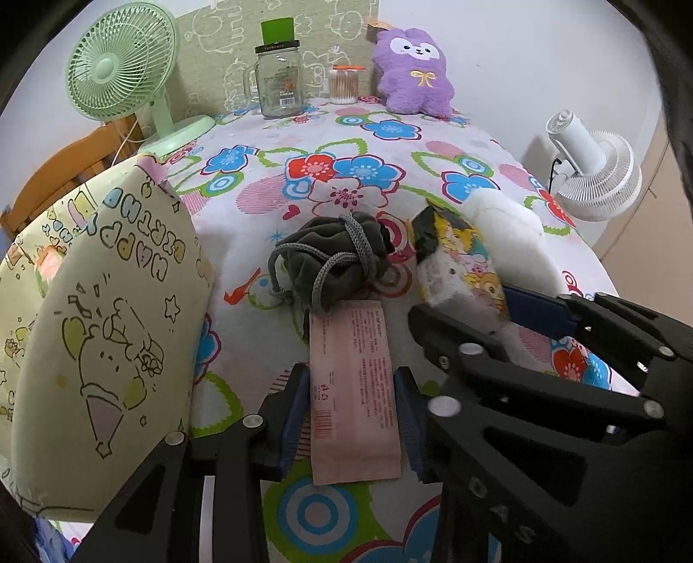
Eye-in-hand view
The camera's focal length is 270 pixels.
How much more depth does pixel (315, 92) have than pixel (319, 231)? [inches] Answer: 11.2 inches
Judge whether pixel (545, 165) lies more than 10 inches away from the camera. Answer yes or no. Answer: yes
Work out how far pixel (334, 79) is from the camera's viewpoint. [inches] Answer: 13.7 inches
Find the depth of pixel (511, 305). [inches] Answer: 4.7 inches
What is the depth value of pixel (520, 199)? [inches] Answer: 8.6 inches
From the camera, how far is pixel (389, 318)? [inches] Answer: 5.7 inches
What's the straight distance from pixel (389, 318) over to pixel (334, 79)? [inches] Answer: 17.9 inches
